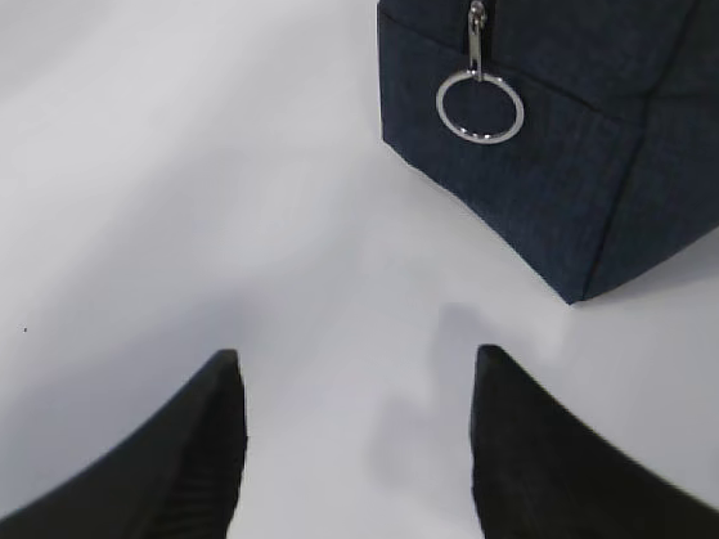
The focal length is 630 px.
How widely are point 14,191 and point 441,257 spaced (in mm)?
266

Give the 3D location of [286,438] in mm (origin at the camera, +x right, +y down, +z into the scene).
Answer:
(-28, 65, 245)

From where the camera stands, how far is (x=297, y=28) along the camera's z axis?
0.412m

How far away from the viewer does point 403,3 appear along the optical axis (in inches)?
8.64

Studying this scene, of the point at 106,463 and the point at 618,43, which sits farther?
the point at 618,43

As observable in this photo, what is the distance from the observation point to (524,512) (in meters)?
0.091

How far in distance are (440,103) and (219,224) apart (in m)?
0.140

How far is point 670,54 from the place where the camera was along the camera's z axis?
0.497ft

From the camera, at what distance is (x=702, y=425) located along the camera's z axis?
0.213 metres

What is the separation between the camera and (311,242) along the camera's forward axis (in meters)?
0.299

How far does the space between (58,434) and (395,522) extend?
15.0cm

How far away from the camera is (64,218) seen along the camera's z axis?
1.159 ft

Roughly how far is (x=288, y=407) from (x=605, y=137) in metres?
0.153

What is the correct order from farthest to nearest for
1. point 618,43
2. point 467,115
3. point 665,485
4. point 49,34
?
point 49,34, point 467,115, point 618,43, point 665,485

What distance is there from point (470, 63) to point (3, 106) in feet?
1.219

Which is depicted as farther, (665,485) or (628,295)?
(628,295)

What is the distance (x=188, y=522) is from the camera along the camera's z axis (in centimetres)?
8.8

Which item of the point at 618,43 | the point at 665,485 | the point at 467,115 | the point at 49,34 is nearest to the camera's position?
the point at 665,485

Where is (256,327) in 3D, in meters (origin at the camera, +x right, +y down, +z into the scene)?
(-0.045, 0.025, 0.278)

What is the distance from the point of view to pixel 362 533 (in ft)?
0.717

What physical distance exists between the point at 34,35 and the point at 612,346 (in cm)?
48.5

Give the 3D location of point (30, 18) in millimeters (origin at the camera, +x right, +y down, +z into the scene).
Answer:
(-270, -206, 518)

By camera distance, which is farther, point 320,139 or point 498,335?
point 320,139
